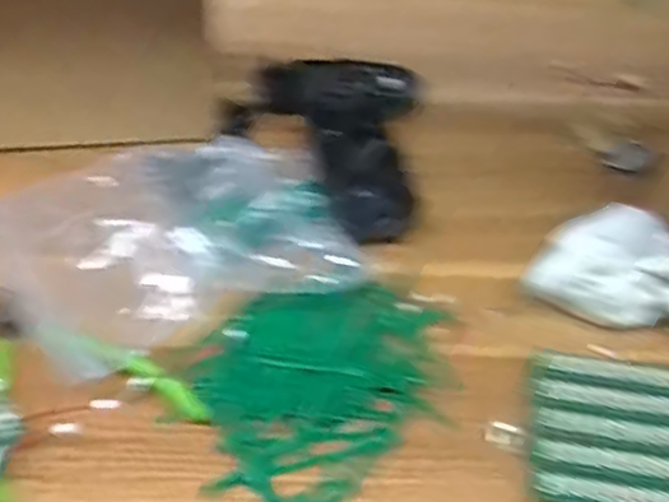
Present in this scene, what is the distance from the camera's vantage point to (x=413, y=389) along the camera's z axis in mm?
451

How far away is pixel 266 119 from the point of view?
0.58 meters

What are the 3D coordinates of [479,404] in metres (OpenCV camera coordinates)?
(0.076, 0.080, 0.449)

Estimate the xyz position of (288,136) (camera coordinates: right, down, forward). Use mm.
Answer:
(-30, -75, 569)

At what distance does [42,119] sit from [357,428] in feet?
0.98

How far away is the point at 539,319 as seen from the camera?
1.617 ft

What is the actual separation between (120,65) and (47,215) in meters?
0.11

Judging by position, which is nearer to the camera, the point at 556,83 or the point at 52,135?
the point at 52,135

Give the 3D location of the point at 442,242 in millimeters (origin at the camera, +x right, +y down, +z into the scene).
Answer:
(66, -5, 525)

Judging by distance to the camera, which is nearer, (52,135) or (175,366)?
(175,366)

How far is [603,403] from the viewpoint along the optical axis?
1.443 feet

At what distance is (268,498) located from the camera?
409 mm

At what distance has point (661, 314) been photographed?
474mm

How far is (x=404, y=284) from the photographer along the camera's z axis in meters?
0.49

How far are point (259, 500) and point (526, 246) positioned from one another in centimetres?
22.9

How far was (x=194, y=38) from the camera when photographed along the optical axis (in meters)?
0.54

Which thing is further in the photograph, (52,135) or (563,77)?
(563,77)

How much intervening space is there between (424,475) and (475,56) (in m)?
0.35

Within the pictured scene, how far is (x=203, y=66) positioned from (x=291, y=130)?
7.0 centimetres

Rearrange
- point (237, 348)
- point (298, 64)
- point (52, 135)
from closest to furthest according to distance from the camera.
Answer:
1. point (237, 348)
2. point (52, 135)
3. point (298, 64)

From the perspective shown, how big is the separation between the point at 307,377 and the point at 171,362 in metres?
0.07

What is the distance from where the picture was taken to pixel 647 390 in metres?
0.45

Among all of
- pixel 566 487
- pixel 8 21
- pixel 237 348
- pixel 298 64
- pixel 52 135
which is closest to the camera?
pixel 566 487
